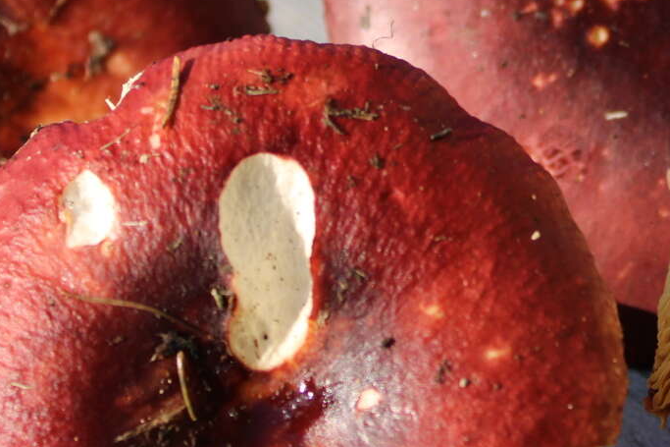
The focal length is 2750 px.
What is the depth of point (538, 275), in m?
0.316
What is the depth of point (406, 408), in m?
0.312
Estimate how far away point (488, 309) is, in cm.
31.3
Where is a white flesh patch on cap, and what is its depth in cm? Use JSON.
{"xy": [269, 258], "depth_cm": 31.9}
